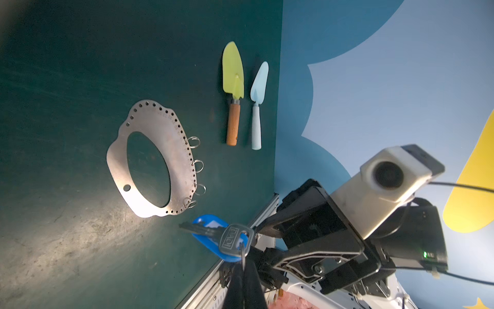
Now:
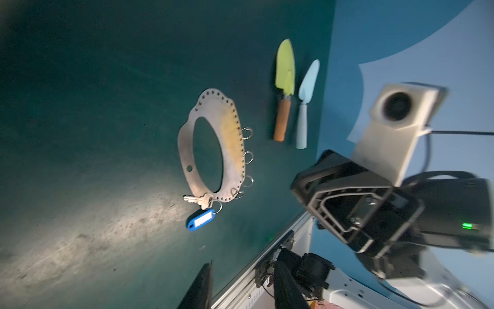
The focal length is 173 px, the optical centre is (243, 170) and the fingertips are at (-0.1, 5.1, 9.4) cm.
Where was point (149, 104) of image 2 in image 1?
[62, 126]
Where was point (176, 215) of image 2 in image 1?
[116, 239]
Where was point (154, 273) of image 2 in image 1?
[94, 304]
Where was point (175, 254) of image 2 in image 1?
[119, 279]
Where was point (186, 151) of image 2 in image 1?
[120, 170]
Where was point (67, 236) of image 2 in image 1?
out of view
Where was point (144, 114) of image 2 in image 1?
[56, 138]
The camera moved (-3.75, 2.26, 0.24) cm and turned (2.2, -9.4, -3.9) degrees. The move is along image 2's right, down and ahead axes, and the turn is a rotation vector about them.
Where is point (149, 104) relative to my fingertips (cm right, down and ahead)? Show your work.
Match in image 1: (62, 126)
Lens distortion: small
Without the rotation = (62, 126) rotated by (-2.2, 9.4, 3.9) degrees = (117, 129)
Disparity in x = 117 - 149 = -32 px
Pixels from centre = 117 - 243 = -126 px
Depth = (focal length * move right - pixels from centre * move ahead) / disparity = (173 * (-3.75) - (-126) * 0.24) / (-32) = (-648.75 - (-30.24)) / (-32) = -618.51 / (-32) = 19.3 cm
Right of the camera ≈ -10.5 cm
Down from the camera ≈ -6.8 cm
Offset = (right, down, depth) - fingertips = (-10.5, -6.8, 19.3) - (-0.1, 5.1, 9.4) = (-10.4, -11.9, 9.9) cm
Between the fingers? no
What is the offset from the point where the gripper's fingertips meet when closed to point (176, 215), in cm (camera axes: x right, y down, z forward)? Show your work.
Match in image 1: (116, 239)
Lens distortion: small
Without the rotation = (116, 239) rotated by (-2.2, 9.4, 3.9) degrees = (150, 232)
Disparity in x = 150 - 176 = -26 px
Pixels from centre = 150 - 243 = -93 px
Depth = (focal length * move right - pixels from centre * move ahead) / disparity = (173 * (-3.75) - (-93) * 0.24) / (-26) = (-648.75 - (-22.32)) / (-26) = -626.43 / (-26) = 24.1 cm
Right of the camera ≈ -9.3 cm
Down from the camera ≈ 5.8 cm
Offset = (right, down, depth) - fingertips = (-9.3, 5.8, 24.1) - (-0.1, 5.1, 9.4) = (-9.2, 0.7, 14.7) cm
Between the fingers? no
